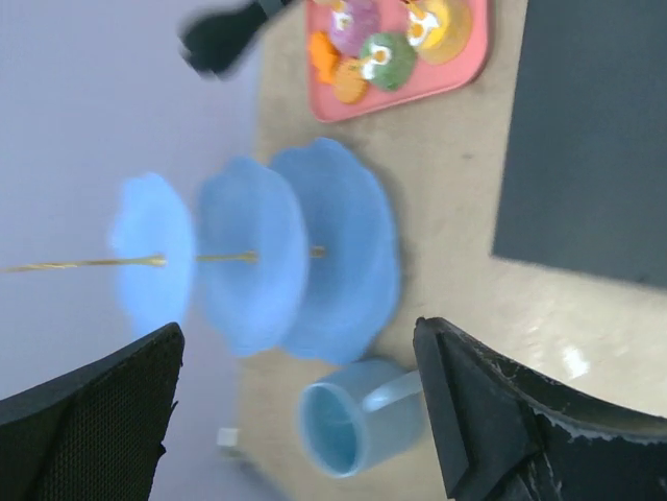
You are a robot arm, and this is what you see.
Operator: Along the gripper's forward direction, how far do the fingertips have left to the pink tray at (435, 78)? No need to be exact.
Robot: ~32 centimeters
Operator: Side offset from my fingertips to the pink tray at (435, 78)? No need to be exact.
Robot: right 11 centimeters
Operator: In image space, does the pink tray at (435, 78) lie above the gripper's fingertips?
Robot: yes
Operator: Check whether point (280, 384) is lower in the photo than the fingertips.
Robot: yes
